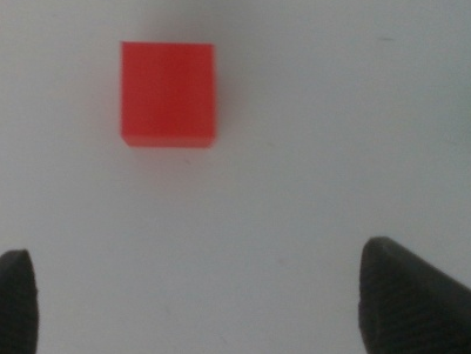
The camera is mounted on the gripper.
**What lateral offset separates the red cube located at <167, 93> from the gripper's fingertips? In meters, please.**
left 0.013m

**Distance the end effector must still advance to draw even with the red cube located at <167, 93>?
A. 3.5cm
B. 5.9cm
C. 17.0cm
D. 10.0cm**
C. 17.0cm

